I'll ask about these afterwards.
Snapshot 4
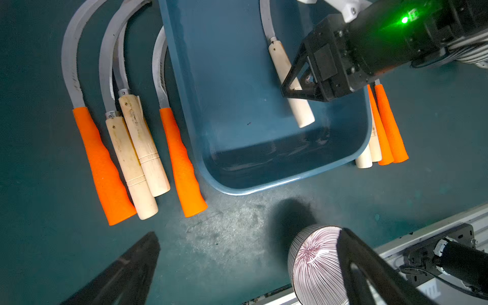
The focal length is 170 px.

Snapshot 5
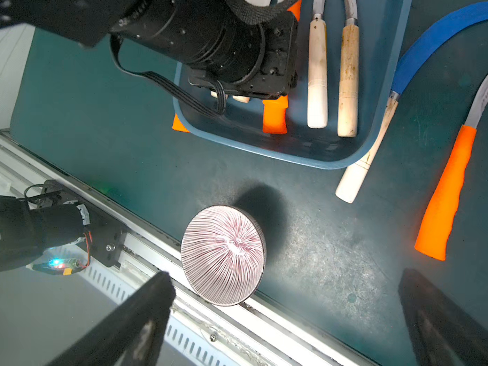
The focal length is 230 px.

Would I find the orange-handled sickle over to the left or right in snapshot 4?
left
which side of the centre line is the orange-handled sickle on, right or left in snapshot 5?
right
